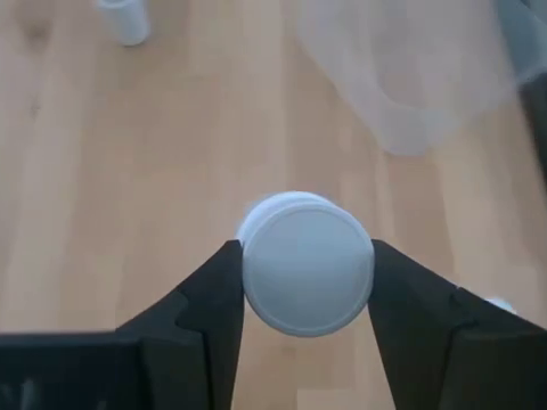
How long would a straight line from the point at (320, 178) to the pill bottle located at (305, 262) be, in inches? 9.6 inches.
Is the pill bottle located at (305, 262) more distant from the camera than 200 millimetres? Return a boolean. False
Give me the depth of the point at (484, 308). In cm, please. 6.8 centimetres.
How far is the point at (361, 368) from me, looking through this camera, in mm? 291 millimetres.
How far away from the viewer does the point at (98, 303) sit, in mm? 292 millimetres.
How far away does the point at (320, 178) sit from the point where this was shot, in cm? 33.9 centimetres.
